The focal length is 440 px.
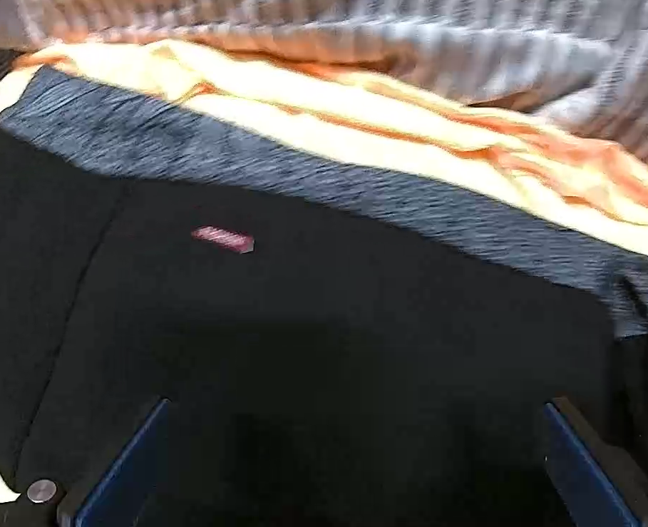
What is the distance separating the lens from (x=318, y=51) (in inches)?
7.07

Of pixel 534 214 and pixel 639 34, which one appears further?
pixel 534 214

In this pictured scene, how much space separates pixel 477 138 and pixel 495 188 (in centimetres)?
2.6

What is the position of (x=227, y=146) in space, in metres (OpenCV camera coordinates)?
(-0.042, -0.050, 0.183)

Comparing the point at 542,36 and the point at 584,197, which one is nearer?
the point at 542,36

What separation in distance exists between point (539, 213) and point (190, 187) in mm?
163

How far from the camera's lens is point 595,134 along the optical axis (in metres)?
0.178

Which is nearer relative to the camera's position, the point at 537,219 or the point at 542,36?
the point at 542,36

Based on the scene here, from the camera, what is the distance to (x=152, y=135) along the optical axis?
0.186m

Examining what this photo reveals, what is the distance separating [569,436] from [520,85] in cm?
14.5

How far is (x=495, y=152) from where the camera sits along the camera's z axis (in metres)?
0.189

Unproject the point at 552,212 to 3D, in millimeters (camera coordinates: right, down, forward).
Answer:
(114, -26, 200)

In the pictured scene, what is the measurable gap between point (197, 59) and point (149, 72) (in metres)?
0.026

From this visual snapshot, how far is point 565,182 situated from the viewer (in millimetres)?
194

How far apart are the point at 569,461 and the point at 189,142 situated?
7.14 inches

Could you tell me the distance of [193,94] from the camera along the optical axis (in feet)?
0.639

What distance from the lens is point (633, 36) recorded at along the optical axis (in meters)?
0.131

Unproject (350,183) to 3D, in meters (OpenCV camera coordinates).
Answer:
(0.011, -0.033, 0.183)

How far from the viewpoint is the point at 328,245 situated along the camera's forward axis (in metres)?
0.169

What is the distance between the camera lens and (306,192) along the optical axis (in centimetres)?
18.0

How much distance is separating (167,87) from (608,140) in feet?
0.715
